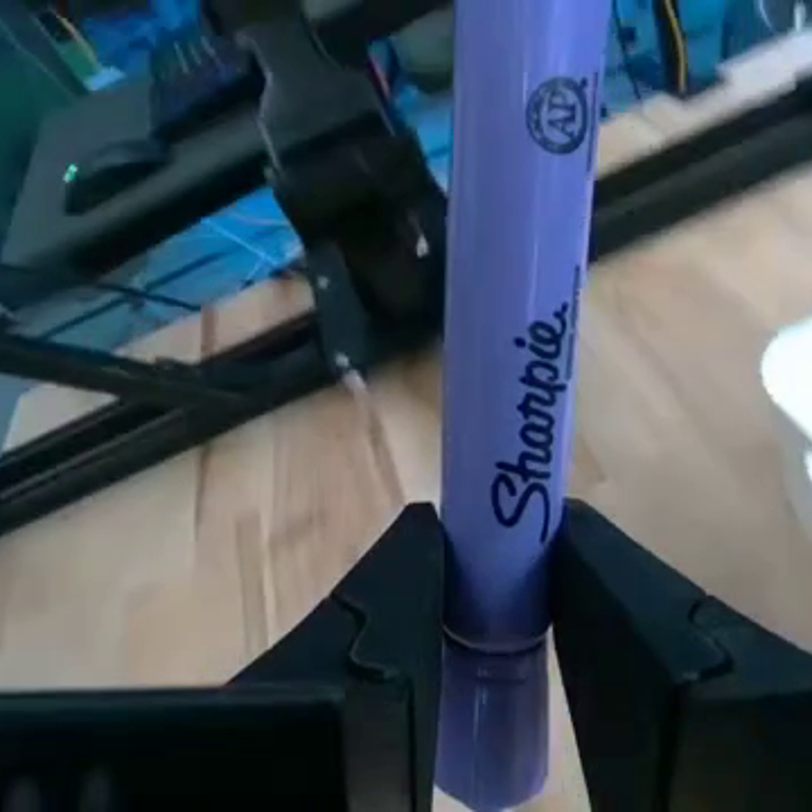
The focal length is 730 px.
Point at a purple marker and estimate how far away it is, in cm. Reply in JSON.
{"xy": [531, 41], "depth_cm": 7.4}
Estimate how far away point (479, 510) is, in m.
0.089
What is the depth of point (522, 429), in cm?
8.6
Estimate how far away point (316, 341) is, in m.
0.517
